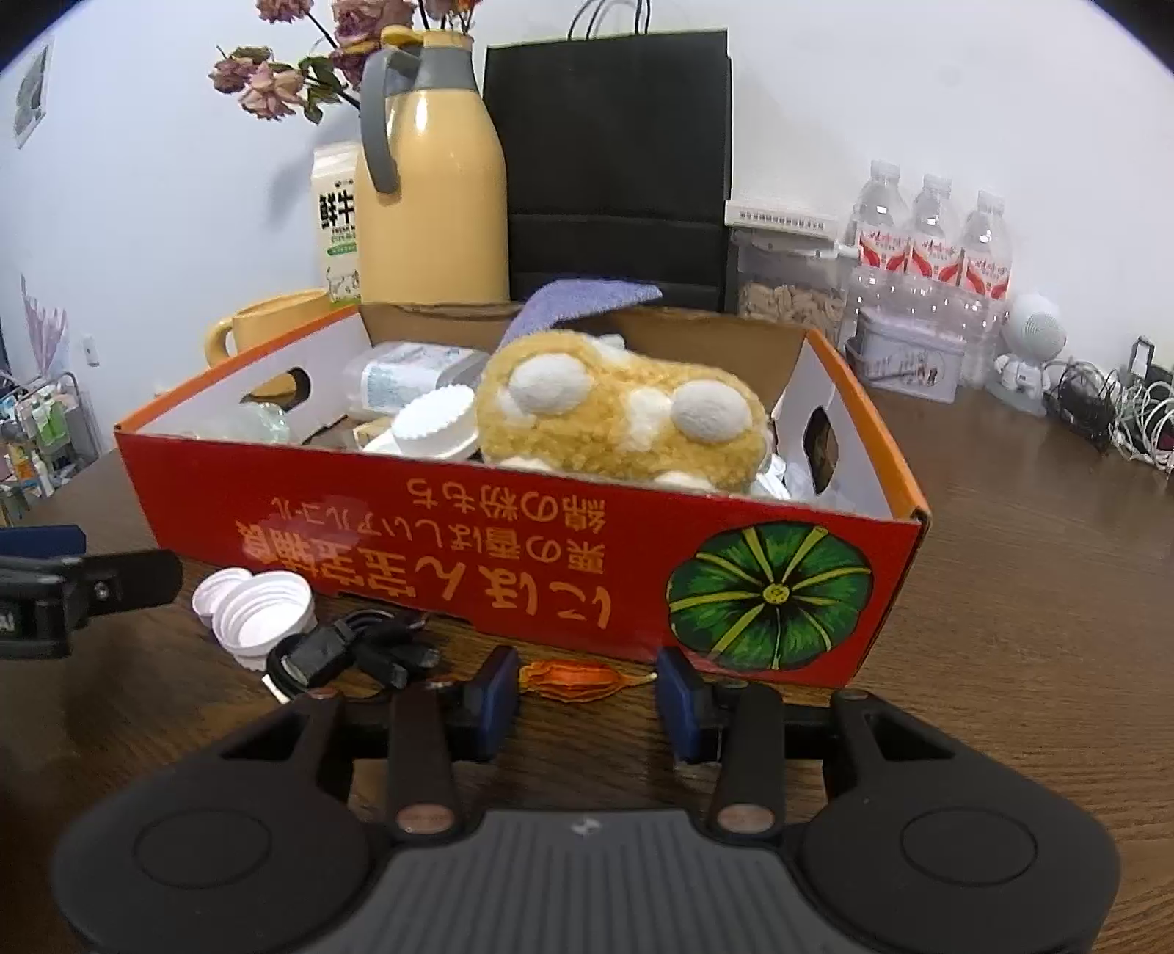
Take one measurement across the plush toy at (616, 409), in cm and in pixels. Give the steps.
True span ≈ 9.8 cm
Opposite edges: (476, 388), (771, 433)
Span in the image = √((771 - 476)² + (433 - 388)²) = 298 px
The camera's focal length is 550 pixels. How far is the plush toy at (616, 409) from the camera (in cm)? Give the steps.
Distance from the camera = focal length × true span / span in the image = 550 × 9.8 / 298 = 18.1 cm
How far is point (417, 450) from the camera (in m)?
0.199
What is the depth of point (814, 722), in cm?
8.8
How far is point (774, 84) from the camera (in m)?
0.414
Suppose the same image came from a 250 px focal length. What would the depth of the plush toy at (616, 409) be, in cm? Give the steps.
Distance from the camera = focal length × true span / span in the image = 250 × 9.8 / 298 = 8.2 cm
